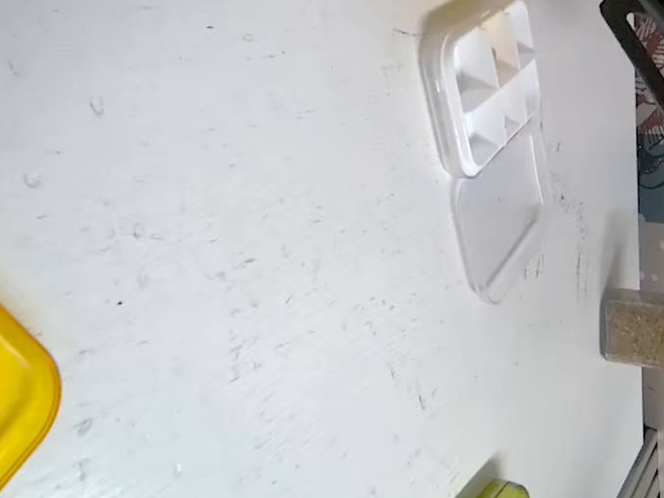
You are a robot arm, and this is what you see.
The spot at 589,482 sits 0.515 m from the camera.
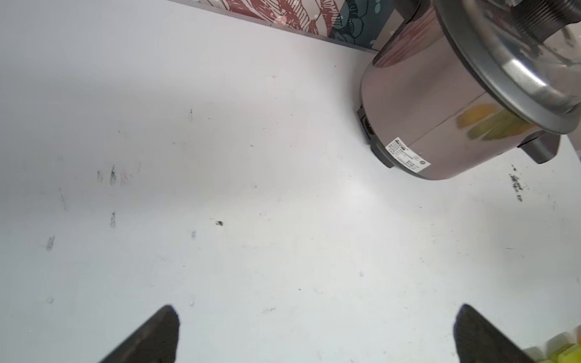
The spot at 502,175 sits 0.457 m from the camera.
